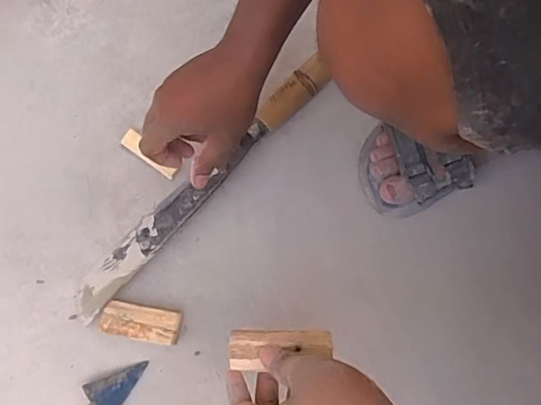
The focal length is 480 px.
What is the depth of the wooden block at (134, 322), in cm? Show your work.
Opposite edges: (99, 316), (181, 331)
Physical size ≈ 9.2 cm
Size in the image = √((181 - 99)² + (331 - 316)²) = 83 px
Depth = focal length × physical size / size in the image = 480 × 9.2 / 83 = 53.2 cm
